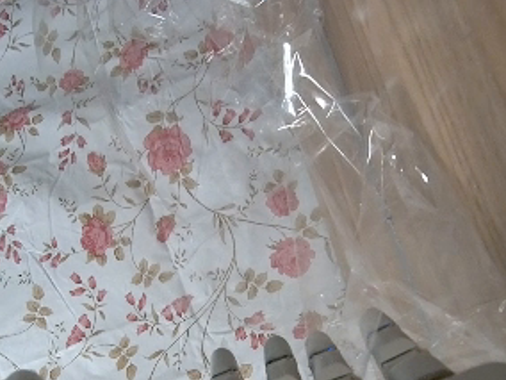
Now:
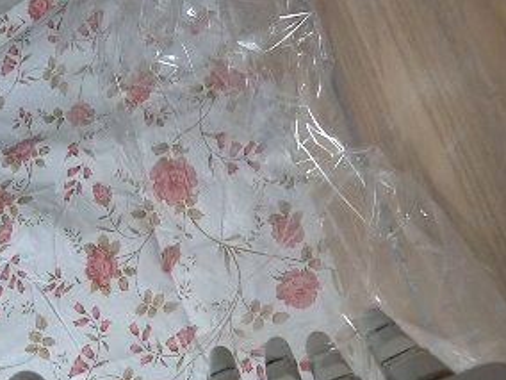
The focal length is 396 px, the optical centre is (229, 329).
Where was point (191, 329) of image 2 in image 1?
[186, 298]
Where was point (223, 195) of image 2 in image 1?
[218, 164]
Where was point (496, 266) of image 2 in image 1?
[469, 211]
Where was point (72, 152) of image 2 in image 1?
[65, 121]
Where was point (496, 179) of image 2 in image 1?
[469, 122]
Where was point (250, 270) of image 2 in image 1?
[244, 239]
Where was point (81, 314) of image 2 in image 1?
[77, 284]
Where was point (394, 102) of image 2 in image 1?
[379, 55]
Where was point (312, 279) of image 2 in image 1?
[306, 247]
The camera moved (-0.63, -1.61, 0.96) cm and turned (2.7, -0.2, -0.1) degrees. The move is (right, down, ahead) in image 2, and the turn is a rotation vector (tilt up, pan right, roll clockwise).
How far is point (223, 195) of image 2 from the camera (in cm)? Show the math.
In image 1: (218, 164)
Lens distortion: small, but non-square pixels can throw off triangulation
Depth ≈ 65.0 cm
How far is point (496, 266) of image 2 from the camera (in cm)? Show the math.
In image 1: (469, 211)
Lens distortion: small, but non-square pixels can throw off triangulation
Depth ≈ 17.6 cm
